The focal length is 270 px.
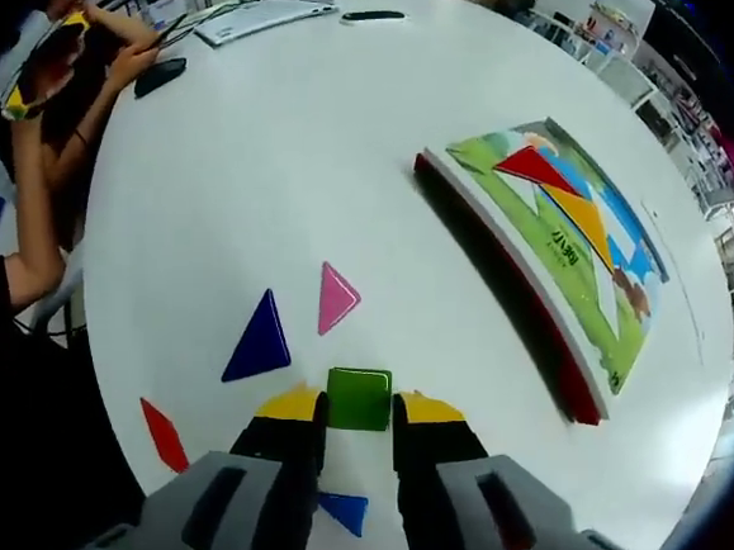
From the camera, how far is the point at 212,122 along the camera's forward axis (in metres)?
0.192

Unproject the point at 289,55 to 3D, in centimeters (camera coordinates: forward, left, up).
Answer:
(24.4, 9.6, 28.0)

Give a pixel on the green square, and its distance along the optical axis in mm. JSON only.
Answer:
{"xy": [360, 396], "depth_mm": 121}

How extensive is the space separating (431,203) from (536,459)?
17.9 centimetres

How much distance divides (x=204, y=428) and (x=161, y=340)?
6.0 centimetres

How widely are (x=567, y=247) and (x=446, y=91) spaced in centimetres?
19.5

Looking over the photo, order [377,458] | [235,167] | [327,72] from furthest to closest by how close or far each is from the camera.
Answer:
[327,72] → [235,167] → [377,458]

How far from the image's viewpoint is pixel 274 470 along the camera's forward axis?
0.051 meters

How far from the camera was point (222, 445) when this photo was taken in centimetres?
10.7

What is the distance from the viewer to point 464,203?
146mm

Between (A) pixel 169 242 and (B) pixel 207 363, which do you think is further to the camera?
(A) pixel 169 242

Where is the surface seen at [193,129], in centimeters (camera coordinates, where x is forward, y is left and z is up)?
(18.9, 16.6, 13.9)

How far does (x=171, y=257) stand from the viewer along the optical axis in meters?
0.143

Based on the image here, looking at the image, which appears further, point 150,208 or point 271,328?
point 150,208

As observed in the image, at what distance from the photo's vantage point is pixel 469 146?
6.34 inches

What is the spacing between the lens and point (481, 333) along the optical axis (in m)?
0.137

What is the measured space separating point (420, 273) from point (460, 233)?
39 mm

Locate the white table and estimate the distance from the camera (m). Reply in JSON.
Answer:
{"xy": [278, 166], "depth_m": 0.171}

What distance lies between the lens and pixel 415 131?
19.0 cm
